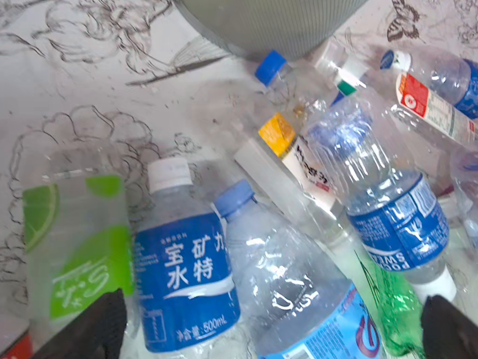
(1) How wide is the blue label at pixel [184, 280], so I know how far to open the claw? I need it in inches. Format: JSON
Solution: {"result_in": 2.3}
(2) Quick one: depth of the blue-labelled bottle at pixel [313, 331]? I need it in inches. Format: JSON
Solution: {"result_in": 9.1}
